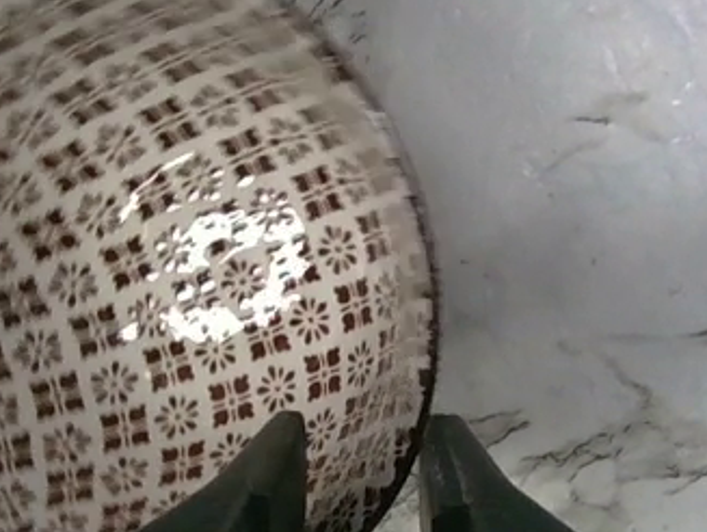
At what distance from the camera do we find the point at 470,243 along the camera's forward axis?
0.595 ft

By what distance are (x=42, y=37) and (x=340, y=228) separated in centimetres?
6.1

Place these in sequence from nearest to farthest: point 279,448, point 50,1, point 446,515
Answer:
point 446,515 < point 279,448 < point 50,1

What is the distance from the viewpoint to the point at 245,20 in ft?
0.474

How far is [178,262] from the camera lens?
17.9cm

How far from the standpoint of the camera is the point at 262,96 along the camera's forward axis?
0.521 ft

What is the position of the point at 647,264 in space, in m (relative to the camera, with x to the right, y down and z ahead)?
(0.060, 0.000, 0.170)

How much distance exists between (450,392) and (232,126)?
74mm

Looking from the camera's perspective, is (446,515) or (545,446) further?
(545,446)

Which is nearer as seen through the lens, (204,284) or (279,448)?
(279,448)

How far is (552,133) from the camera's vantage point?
17.3cm

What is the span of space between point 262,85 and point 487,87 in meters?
0.048

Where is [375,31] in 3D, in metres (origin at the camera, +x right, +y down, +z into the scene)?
(0.005, -0.049, 0.182)

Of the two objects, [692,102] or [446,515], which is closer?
[446,515]

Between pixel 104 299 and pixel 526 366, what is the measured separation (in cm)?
8.9

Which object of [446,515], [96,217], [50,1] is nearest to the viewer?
[446,515]

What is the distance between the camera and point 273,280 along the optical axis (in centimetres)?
17.5

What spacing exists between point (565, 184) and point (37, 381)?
4.43 inches

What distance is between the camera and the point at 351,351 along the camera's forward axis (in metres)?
0.165

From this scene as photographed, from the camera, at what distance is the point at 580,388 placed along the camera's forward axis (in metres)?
0.178

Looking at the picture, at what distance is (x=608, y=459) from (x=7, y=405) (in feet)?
0.402

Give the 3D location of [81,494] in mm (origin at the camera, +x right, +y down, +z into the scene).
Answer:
(-53, 44, 166)

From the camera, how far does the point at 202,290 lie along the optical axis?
0.179m
